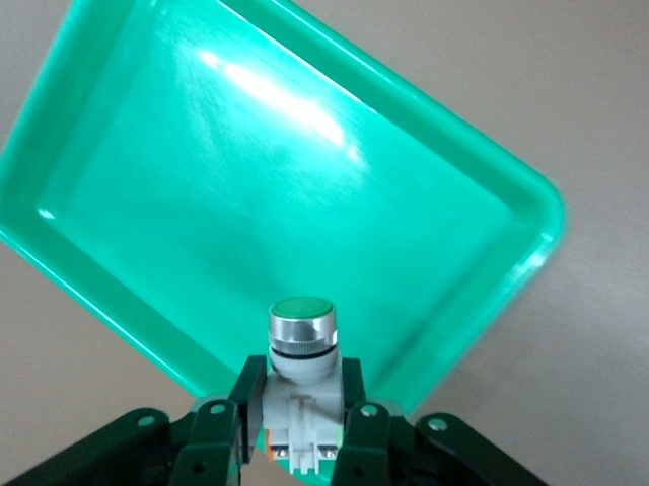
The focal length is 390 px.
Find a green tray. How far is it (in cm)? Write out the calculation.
Position in the image: (213, 162)
Edges: (46, 61), (464, 352)
Span in the image = sqrt((464 - 46)^2 + (352 - 61)^2) = 509 px
Physical span: about 33.4 cm
Depth = focal length * physical span / span in the image = 390 * 33.4 / 509 = 25.6 cm
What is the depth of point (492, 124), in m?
0.243
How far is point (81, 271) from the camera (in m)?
0.295
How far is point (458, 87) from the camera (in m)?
0.243
